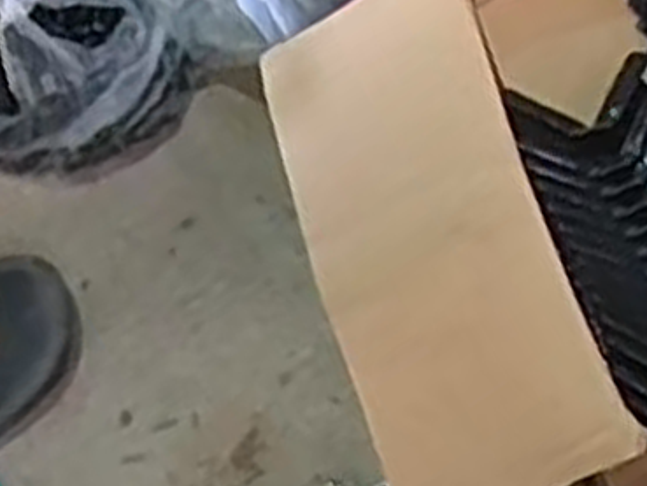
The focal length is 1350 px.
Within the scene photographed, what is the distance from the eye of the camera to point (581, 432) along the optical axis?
0.64 metres

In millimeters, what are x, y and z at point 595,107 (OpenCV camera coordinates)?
(148, -74, 730)

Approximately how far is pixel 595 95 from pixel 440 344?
16.5cm

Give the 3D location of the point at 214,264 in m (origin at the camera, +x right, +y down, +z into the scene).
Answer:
(-0.066, 0.013, 0.829)

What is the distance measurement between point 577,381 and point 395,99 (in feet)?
0.60

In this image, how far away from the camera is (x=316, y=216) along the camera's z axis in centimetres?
73.5

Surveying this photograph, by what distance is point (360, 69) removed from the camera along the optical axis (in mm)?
730

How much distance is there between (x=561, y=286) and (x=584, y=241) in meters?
0.04

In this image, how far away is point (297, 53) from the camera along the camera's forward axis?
0.76 m

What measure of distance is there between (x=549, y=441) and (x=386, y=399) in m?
0.10

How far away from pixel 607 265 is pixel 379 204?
0.407 ft

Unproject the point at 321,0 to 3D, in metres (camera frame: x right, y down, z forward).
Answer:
(-0.001, -0.141, 0.797)

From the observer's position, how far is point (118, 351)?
81.5 cm

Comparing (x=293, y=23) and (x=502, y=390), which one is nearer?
(x=502, y=390)

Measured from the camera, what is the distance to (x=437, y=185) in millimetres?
699

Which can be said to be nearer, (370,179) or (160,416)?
(370,179)

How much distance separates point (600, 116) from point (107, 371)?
325 mm

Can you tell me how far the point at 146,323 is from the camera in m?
0.82

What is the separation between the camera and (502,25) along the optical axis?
0.80 m

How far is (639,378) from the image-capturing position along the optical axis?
67.4cm
